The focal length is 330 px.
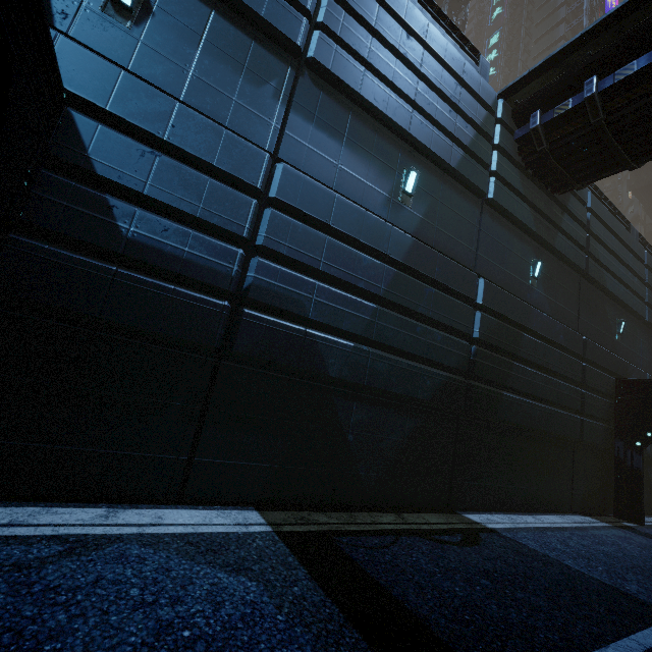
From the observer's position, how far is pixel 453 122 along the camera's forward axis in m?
8.65

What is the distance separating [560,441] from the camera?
1048cm

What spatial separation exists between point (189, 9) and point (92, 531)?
7.83 meters

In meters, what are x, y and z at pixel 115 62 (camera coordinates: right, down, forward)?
(-3.14, -3.93, 4.86)

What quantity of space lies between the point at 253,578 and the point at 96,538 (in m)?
1.74

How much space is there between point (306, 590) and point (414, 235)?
7.00 metres

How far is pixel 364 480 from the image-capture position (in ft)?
21.3

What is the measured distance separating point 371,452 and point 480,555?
2368 millimetres

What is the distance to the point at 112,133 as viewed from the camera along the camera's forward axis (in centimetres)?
456

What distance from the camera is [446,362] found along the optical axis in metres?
7.71

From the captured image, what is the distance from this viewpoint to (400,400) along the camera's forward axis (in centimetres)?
715

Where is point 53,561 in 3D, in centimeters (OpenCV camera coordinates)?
(-249, 215, 298)

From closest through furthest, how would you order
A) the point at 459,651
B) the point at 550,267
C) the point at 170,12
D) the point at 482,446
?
the point at 459,651 → the point at 170,12 → the point at 482,446 → the point at 550,267

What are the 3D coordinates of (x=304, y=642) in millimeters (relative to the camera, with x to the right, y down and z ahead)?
(-178, 2564, 2643)

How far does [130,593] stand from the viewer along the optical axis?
2.78 metres

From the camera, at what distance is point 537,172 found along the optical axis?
34.0ft

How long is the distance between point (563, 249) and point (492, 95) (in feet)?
18.2

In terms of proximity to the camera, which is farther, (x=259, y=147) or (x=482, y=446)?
(x=482, y=446)

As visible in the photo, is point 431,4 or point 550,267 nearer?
point 431,4

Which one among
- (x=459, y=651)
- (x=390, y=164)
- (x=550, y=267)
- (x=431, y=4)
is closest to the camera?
(x=459, y=651)

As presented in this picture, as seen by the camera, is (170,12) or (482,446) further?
(482,446)

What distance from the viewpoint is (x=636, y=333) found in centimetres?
1464

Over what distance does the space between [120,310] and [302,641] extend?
4.20 meters
